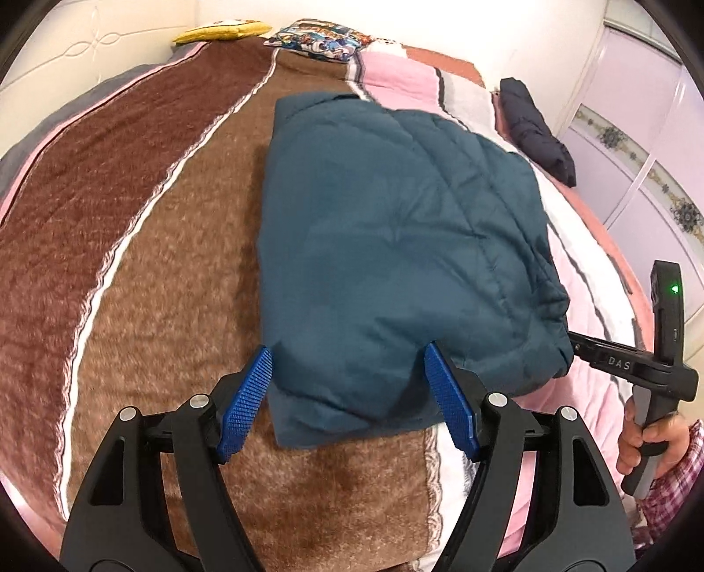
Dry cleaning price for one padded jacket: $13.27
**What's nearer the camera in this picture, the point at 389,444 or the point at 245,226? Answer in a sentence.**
Looking at the point at 389,444 and the point at 245,226, the camera sits closer to the point at 389,444.

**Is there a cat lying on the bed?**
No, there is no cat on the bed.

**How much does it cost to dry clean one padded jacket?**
It costs $13.27 to dry clean one padded jacket.

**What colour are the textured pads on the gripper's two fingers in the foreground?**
The textured pads are blue.

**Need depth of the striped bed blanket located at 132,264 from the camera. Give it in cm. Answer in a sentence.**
From the viewpoint of this photo, the striped bed blanket located at 132,264 is 18.7 cm away.

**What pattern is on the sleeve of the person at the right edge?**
A checked pattern

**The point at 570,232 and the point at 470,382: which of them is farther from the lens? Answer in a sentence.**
Looking at the point at 570,232 and the point at 470,382, the one further back is the point at 570,232.

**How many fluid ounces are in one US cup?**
8 fluid ounces

